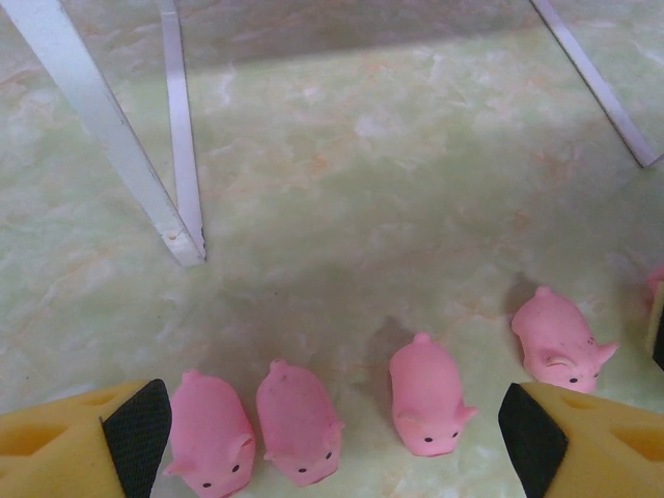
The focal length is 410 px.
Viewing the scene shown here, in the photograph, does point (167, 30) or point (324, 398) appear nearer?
point (324, 398)

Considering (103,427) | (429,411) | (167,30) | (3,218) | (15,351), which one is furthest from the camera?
(167,30)

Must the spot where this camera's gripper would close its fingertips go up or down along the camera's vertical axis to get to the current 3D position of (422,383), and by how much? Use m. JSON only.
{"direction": "down", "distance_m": 0.025}

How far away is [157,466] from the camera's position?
0.089 metres

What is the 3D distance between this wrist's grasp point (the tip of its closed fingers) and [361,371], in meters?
0.102

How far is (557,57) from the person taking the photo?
296 millimetres

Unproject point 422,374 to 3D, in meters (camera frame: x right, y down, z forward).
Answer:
(0.038, 0.052, 0.168)

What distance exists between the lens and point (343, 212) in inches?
9.03

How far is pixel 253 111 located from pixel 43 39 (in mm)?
170

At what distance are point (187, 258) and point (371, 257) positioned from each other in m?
0.094

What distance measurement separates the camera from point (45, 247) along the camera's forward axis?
211 millimetres

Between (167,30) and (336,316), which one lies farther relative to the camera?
(167,30)

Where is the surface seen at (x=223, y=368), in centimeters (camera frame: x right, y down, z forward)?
(-5.1, 5.6, 18.9)

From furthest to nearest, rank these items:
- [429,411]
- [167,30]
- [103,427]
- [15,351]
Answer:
[167,30], [15,351], [429,411], [103,427]

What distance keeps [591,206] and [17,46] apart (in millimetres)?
384

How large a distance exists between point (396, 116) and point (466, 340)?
0.480 feet

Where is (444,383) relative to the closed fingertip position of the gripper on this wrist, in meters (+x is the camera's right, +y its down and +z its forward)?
(0.045, 0.026, 0.073)

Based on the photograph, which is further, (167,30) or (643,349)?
(167,30)

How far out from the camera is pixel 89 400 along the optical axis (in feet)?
0.255

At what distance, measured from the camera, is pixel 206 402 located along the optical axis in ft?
0.526

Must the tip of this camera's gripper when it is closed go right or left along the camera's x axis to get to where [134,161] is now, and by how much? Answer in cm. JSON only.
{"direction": "left", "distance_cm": 6.6}

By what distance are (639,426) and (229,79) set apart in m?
0.274

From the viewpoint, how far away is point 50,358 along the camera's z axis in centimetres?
18.7

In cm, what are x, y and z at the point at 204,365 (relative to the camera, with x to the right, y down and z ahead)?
(-5.9, 5.5, 18.9)

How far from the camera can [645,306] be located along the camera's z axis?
0.214m

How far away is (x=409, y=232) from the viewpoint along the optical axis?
22.6 centimetres

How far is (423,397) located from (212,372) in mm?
96
